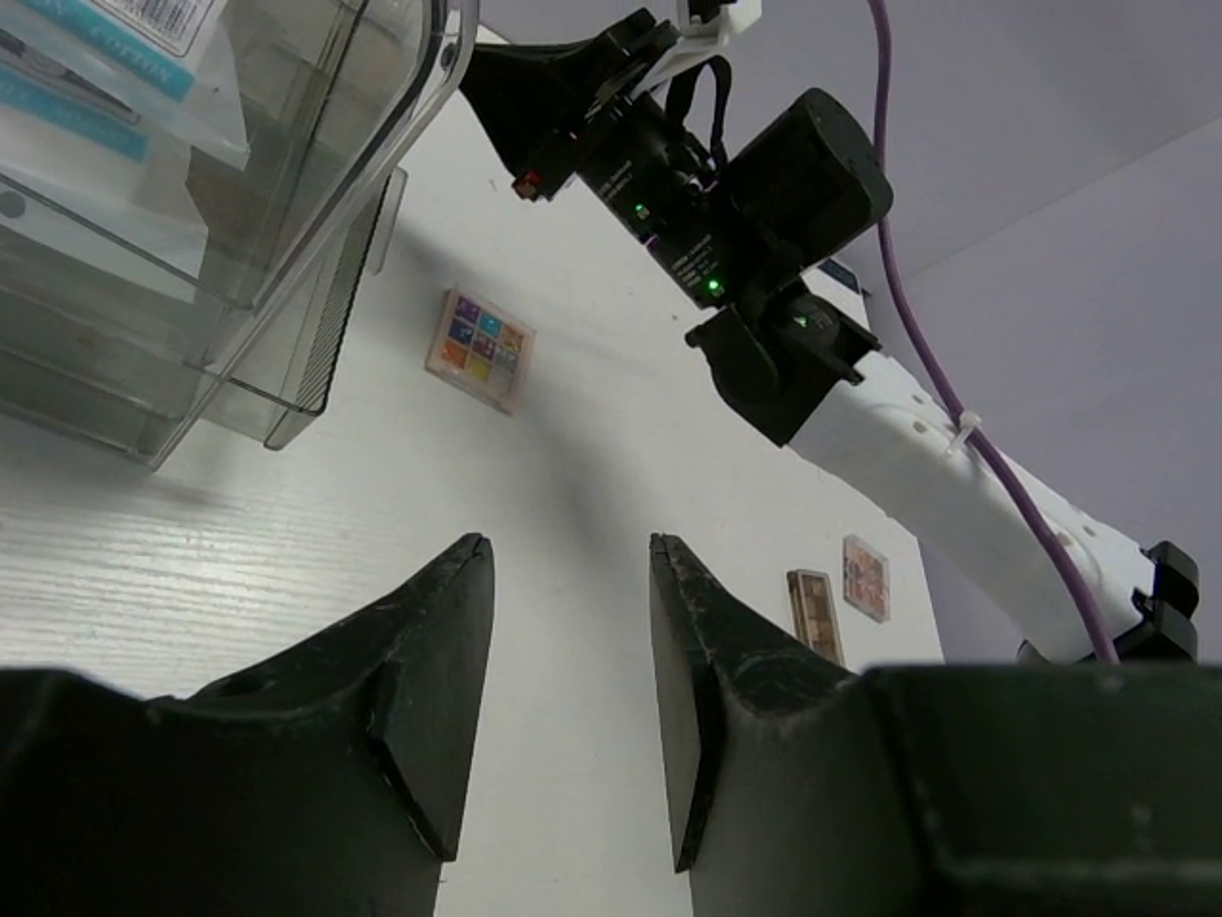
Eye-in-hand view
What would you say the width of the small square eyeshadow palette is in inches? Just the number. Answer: 2.7
